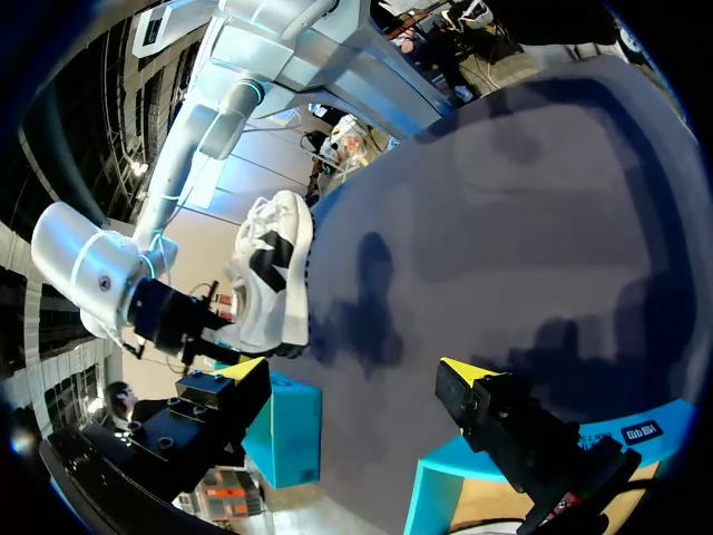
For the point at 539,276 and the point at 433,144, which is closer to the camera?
the point at 539,276

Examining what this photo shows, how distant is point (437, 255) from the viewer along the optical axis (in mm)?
407

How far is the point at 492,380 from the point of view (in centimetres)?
7.0

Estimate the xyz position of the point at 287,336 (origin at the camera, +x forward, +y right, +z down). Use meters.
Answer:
(0.293, -0.087, 0.083)

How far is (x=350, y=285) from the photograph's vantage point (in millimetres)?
587

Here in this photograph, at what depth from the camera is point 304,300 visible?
31.2cm

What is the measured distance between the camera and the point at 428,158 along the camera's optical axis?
472mm

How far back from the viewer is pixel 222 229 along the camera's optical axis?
2067mm

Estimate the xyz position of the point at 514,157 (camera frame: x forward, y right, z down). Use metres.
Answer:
(0.308, 0.281, -0.203)

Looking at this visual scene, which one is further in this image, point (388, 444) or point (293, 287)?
point (388, 444)

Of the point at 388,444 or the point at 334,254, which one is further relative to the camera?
the point at 334,254

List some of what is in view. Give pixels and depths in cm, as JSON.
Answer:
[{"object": "lifted shoe", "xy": [273, 279], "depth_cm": 30.1}]

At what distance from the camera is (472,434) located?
6.4cm

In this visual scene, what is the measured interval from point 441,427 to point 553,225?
358 mm

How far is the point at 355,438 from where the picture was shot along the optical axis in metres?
0.435

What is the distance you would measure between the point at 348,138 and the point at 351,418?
96.91 inches

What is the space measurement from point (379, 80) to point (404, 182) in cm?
45.0

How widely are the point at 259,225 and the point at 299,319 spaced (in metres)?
0.156
